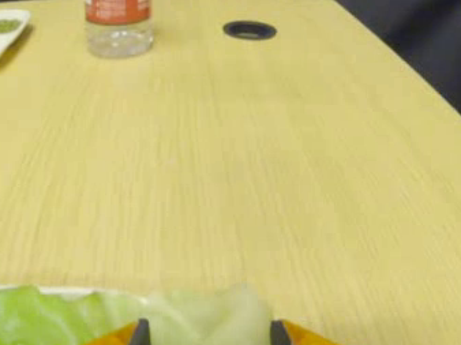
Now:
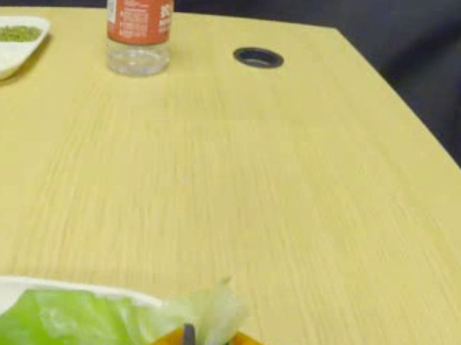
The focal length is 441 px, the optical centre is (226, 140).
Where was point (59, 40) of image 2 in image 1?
[40, 30]
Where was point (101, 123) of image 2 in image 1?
[82, 108]
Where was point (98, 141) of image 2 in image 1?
[79, 126]
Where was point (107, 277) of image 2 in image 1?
[83, 271]
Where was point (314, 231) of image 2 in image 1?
[316, 207]
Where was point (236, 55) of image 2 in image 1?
[226, 29]
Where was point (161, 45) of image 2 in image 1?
[143, 24]
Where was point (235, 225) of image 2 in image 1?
[226, 206]
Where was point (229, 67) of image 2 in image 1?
[219, 42]
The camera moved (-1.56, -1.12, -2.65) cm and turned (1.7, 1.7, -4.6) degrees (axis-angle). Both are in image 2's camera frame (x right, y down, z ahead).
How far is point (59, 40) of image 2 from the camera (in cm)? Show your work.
In image 1: (40, 30)
Lens distortion: too large to triangulate
Estimated depth ≈ 48.9 cm
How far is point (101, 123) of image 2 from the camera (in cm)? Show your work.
In image 1: (82, 108)
Lens distortion: too large to triangulate
Estimated depth ≈ 33.9 cm
